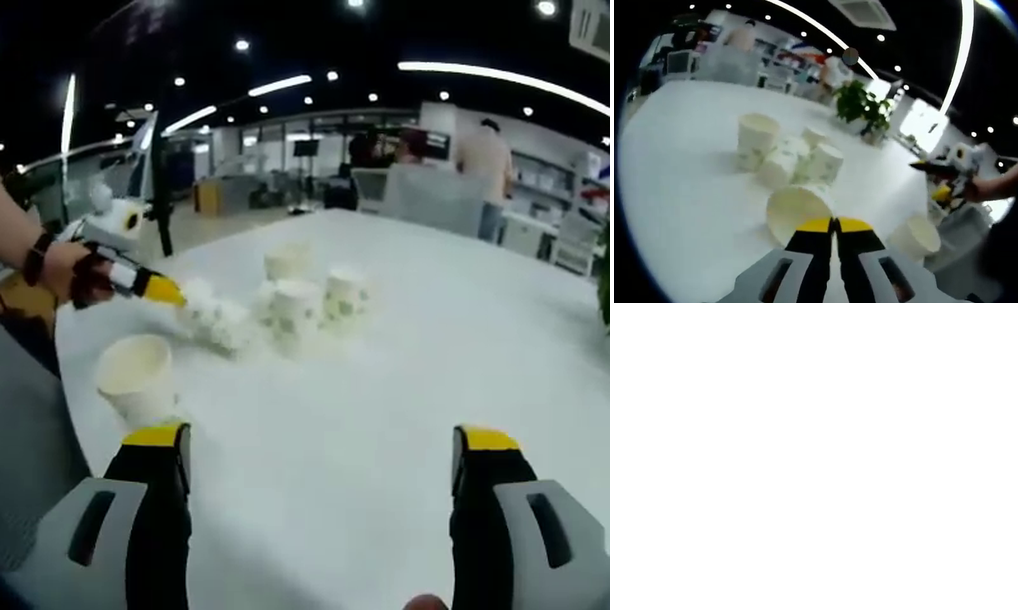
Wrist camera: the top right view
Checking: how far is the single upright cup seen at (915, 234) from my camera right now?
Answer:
10.9 cm
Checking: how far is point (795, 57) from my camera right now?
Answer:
423.0 cm
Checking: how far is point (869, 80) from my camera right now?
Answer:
521.7 cm
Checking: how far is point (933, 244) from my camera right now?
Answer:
9.8 cm
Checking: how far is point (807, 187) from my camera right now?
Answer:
12.1 cm
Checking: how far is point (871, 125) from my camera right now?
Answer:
77.5 cm
